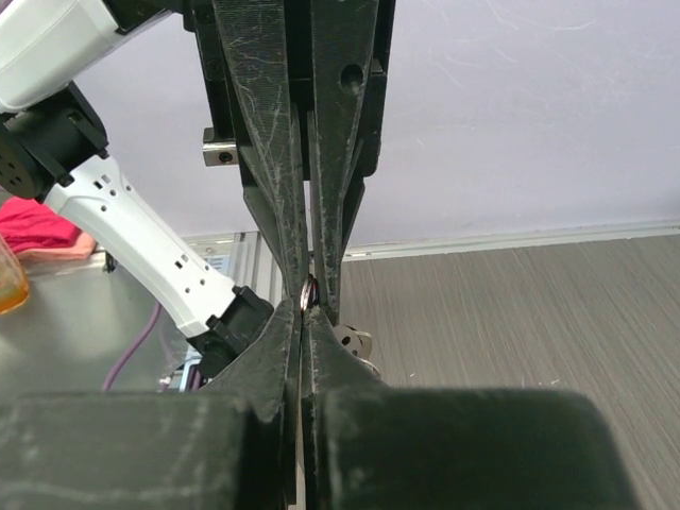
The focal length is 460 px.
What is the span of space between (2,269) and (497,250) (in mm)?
759

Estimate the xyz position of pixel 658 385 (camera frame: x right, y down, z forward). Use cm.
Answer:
(36.7, 15.1, 54.9)

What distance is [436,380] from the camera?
567 millimetres

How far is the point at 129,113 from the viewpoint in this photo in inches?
25.40

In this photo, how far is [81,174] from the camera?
0.403 meters

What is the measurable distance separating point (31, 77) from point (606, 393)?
64.5cm

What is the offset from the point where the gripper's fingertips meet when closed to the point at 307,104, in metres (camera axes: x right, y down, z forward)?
(0.002, -0.069, 0.003)

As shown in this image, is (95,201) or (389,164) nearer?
(95,201)

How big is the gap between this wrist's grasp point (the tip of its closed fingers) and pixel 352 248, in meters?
0.652

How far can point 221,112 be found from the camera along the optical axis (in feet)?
0.615

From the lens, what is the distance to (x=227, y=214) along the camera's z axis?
0.774 meters

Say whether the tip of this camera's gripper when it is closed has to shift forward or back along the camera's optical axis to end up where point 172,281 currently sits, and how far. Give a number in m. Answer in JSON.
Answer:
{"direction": "forward", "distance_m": 0.292}

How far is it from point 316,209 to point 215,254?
64.7 cm

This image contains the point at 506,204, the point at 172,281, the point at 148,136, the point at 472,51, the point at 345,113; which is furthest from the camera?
the point at 506,204

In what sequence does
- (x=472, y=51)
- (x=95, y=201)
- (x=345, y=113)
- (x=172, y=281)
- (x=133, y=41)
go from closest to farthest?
(x=345, y=113) → (x=95, y=201) → (x=172, y=281) → (x=133, y=41) → (x=472, y=51)

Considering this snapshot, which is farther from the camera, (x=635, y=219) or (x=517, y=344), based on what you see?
(x=635, y=219)

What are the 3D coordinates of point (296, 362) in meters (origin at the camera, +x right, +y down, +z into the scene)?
(-0.009, 0.023, 0.096)

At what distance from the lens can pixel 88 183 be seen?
406mm

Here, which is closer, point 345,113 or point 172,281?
point 345,113

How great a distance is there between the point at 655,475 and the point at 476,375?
192 millimetres

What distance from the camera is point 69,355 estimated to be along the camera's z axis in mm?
621

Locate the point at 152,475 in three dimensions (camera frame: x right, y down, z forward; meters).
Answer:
(-0.013, 0.015, 0.030)

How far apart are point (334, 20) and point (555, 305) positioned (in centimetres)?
60.5

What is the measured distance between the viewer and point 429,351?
0.600 meters

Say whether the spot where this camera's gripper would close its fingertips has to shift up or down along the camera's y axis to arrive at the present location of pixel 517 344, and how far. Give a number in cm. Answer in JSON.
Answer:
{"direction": "down", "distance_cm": 9.5}

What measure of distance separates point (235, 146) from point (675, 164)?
81.5cm

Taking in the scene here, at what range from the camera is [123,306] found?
2.265ft
